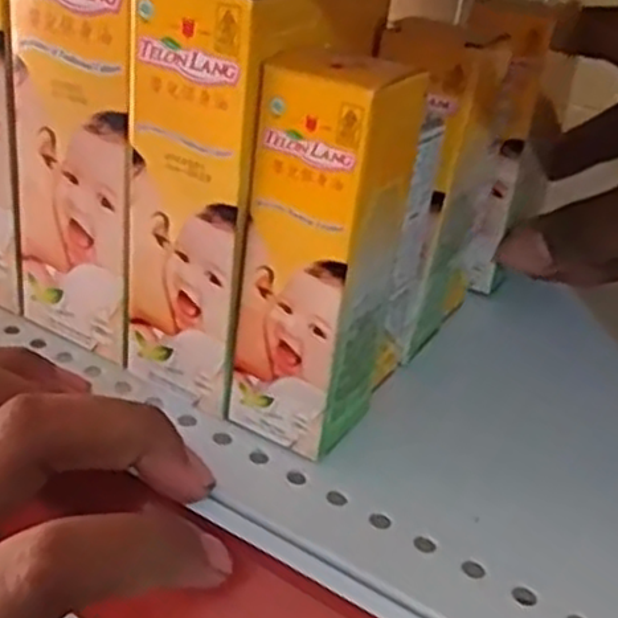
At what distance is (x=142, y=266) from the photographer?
25.1 centimetres

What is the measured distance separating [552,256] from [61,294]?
172mm

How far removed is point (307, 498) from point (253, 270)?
6.3 cm

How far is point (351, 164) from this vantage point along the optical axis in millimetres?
207

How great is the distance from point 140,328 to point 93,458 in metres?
0.06

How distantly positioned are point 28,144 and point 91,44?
42 mm

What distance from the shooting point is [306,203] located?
0.711 feet

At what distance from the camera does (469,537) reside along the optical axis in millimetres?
230

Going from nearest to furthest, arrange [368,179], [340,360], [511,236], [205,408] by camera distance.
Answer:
[368,179] → [340,360] → [205,408] → [511,236]

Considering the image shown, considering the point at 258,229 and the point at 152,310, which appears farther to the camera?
the point at 152,310

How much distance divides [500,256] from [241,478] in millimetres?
144

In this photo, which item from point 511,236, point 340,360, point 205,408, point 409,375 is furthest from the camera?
point 511,236

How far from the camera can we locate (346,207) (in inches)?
8.32

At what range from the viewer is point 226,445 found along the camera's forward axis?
9.79 inches

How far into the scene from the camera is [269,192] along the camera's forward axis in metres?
0.22

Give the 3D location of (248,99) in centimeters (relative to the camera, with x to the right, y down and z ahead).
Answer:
(-1.5, -5.1, 21.0)

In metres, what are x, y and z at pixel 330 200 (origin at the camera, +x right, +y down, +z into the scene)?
(0.005, -0.027, 0.213)

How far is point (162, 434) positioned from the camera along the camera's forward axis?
8.75 inches

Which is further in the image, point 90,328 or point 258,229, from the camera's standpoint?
point 90,328

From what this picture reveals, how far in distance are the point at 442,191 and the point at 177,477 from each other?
116 millimetres

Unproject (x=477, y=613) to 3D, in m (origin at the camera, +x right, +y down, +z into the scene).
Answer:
(0.039, 0.071, 0.212)

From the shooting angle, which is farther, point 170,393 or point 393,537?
point 170,393

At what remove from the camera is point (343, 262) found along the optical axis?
0.22 meters
